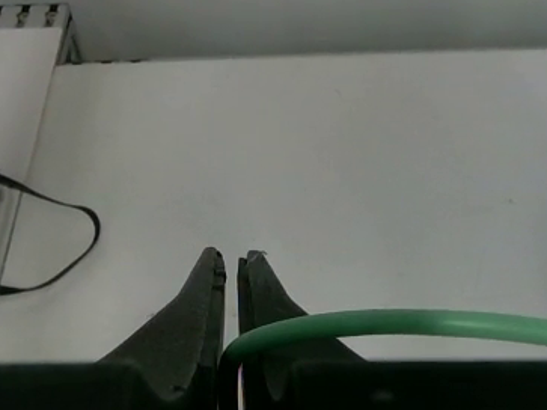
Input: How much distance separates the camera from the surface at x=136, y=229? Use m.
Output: 0.445
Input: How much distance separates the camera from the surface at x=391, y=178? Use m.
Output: 0.479
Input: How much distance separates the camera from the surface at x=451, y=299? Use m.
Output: 0.420
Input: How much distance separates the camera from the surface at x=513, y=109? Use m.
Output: 0.525
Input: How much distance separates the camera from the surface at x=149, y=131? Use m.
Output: 0.503
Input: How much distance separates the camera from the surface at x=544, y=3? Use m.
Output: 0.656
